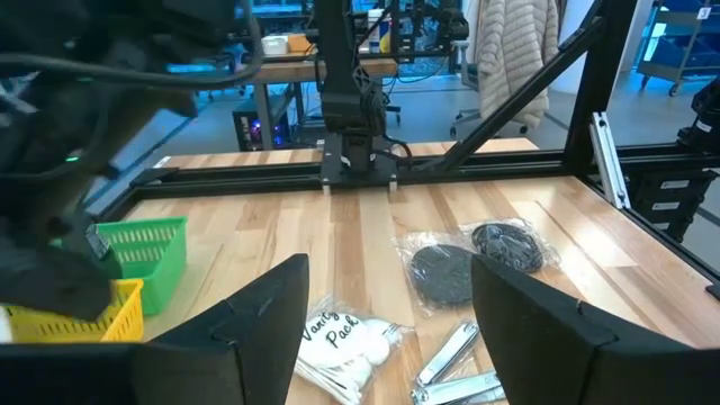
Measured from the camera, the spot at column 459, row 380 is 29 centimetres away.
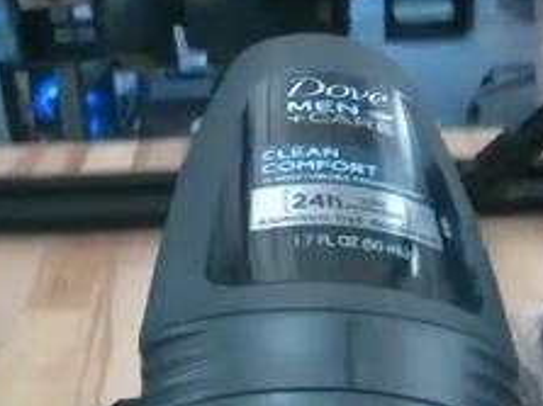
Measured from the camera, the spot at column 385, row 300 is 9 centimetres away.
